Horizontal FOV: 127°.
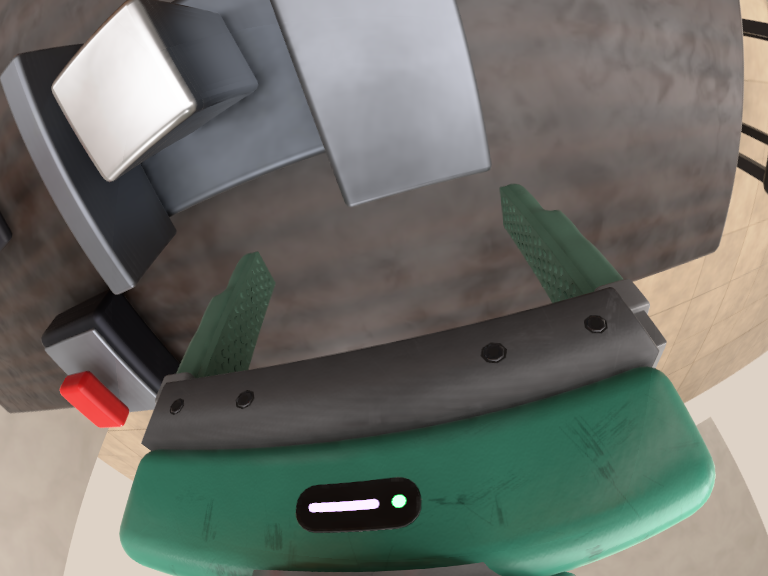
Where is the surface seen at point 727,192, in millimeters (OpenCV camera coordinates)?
(355, -99, 222)

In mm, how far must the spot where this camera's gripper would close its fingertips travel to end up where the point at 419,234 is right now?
96

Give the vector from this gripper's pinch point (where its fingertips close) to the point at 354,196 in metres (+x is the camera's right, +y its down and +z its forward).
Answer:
(-0.009, -0.012, -0.023)

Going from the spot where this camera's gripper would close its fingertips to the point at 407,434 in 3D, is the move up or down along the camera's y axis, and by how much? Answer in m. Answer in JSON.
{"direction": "down", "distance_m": 0.046}

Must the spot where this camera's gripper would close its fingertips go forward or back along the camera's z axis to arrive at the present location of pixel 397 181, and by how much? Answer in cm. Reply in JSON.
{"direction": "back", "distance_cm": 2.5}

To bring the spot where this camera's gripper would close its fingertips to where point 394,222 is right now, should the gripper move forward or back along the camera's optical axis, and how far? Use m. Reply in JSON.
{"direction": "forward", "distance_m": 0.084}

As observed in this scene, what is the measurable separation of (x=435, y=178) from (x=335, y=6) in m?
0.073

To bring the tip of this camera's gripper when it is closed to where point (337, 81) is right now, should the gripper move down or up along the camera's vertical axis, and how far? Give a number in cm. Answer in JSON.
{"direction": "up", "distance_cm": 4.7}

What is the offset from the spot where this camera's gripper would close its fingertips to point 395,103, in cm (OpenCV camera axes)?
(0.6, -4.1, -4.3)

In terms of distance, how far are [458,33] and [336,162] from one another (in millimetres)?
64

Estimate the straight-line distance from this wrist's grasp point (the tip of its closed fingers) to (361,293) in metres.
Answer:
0.124

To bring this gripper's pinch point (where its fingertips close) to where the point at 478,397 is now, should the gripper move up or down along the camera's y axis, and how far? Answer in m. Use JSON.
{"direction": "down", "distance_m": 0.041}

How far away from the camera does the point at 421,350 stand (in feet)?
0.211

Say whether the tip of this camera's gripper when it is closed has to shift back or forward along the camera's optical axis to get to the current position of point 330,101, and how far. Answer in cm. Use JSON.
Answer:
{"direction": "back", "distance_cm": 4.5}

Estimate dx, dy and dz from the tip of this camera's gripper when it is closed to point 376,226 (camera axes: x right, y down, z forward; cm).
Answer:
(-0.3, -2.0, 8.5)

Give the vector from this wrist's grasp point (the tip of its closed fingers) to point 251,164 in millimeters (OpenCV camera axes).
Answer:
(-71, -45, 22)

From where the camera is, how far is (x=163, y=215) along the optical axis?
0.179 m

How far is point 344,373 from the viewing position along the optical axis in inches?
2.56

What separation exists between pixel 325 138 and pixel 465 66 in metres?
0.056

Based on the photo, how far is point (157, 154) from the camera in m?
0.161
